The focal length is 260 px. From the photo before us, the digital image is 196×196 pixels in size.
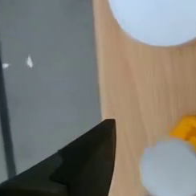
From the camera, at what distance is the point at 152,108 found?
159 millimetres

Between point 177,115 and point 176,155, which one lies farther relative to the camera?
point 177,115

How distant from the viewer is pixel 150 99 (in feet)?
0.521

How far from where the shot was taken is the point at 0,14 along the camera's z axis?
4.859 ft

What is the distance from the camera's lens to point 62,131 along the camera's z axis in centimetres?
139.9

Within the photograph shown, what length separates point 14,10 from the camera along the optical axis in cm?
143.1

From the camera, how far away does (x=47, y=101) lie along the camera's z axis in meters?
1.415

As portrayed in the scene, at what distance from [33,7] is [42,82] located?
1.244 ft

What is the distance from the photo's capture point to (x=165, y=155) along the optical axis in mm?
97

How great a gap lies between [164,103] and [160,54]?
3.0cm

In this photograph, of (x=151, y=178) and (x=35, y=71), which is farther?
(x=35, y=71)

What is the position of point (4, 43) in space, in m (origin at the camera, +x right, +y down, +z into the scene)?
(-0.490, -0.293, 1.495)

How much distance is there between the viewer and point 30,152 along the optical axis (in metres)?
1.524

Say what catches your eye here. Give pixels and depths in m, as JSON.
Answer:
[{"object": "small orange bottle", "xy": [172, 171], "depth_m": 0.097}]

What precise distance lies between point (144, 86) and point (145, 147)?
3.9 cm

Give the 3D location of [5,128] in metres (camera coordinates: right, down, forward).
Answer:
(-0.509, 0.173, 1.587)

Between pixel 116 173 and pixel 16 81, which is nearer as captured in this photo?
pixel 116 173
